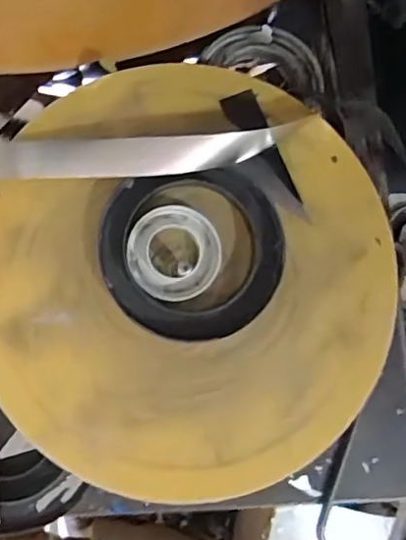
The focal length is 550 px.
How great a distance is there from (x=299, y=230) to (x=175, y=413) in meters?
0.171

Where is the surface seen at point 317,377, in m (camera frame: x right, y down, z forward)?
(0.085, 0.080, 0.464)

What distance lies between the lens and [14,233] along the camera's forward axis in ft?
1.382

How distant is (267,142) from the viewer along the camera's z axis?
1.419 ft

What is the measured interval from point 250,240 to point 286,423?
0.140m

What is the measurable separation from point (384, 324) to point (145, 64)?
0.287 meters

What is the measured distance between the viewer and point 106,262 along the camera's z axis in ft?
1.431

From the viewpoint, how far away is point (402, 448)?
0.518m

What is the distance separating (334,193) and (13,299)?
270 mm

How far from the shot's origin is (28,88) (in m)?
0.476

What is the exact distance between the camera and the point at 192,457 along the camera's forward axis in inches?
17.27

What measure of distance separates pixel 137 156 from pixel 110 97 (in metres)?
0.066

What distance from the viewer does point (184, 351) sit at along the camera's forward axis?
1.462 ft

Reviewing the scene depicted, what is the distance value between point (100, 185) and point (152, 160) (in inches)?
1.88

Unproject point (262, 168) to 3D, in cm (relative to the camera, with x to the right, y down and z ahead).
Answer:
(4.6, -8.2, 44.1)

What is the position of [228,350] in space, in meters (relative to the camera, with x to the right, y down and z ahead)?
(0.017, 0.060, 0.451)

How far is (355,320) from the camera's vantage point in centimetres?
47.5

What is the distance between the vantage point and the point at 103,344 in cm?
43.4
